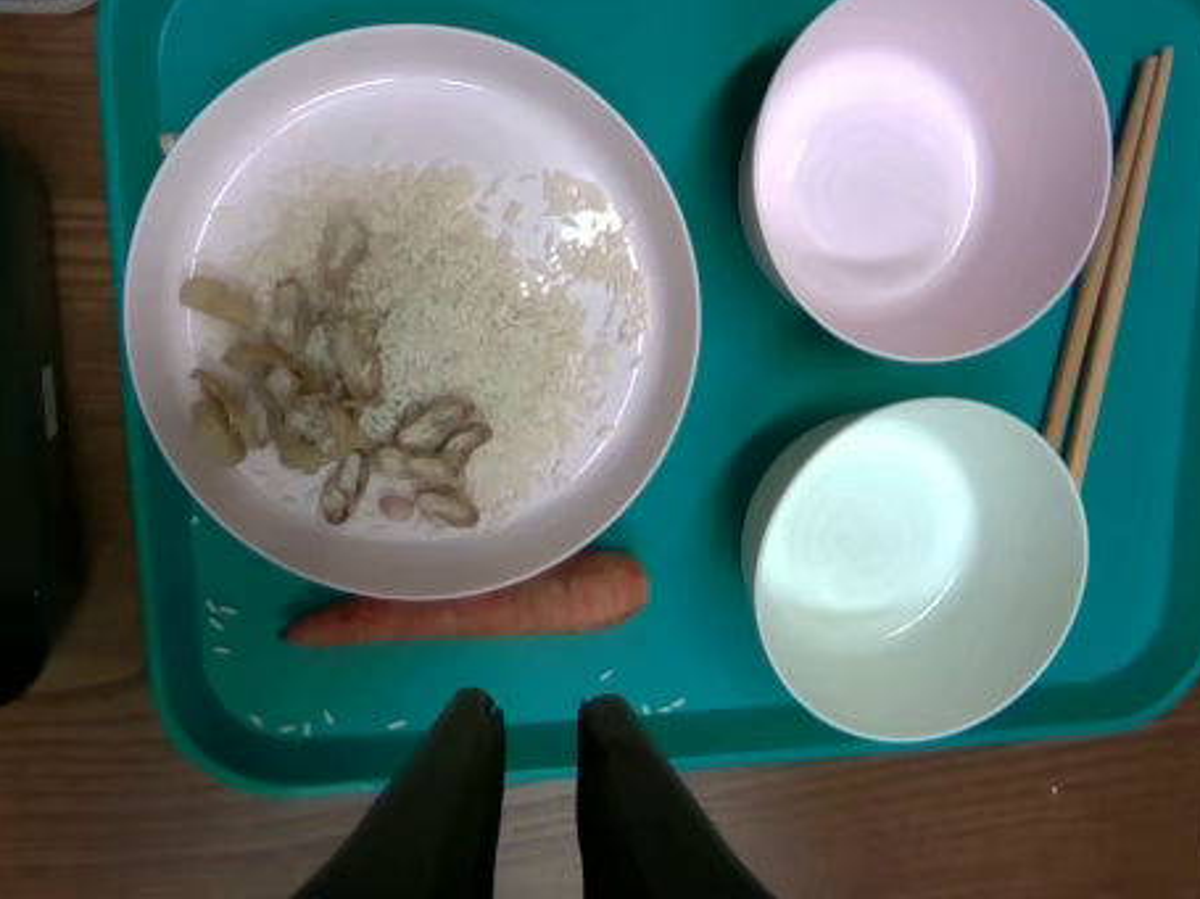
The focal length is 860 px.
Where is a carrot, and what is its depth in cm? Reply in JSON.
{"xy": [584, 597], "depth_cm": 29.5}
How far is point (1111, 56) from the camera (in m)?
0.314
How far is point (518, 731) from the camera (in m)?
0.324
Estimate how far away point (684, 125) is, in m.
0.299
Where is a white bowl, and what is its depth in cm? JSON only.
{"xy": [913, 547], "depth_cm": 33.2}
